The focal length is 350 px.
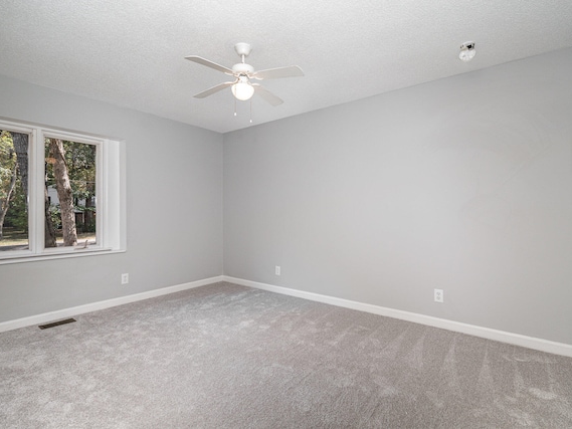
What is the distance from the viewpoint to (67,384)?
2375 mm

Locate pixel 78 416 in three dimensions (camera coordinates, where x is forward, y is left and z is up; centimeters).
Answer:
(205, 122, -119)

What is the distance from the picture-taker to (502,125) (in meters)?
3.04

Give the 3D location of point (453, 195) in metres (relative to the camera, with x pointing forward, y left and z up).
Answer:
(3.29, -1.59, 0.18)

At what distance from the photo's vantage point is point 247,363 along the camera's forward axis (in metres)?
2.67

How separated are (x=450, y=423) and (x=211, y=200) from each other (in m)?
4.15

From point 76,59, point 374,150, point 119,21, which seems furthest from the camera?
point 374,150

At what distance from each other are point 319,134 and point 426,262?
1963mm

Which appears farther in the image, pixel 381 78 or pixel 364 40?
pixel 381 78

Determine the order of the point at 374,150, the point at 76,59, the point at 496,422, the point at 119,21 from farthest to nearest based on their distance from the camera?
the point at 374,150
the point at 76,59
the point at 119,21
the point at 496,422

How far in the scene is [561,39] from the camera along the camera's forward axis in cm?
266

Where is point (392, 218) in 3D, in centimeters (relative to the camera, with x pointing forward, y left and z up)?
(370, -113, -4)

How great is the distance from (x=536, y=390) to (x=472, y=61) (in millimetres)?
2599

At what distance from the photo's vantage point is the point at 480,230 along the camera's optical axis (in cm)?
315

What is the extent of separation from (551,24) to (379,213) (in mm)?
2074

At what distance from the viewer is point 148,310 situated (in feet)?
12.8

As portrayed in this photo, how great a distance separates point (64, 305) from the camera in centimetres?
372

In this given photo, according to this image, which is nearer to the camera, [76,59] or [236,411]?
[236,411]

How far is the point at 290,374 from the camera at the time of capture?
2.51m

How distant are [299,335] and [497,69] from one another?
2.96 meters

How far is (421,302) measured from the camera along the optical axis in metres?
3.50

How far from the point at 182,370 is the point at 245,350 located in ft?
1.77

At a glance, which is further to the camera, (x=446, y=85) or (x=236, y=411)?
(x=446, y=85)
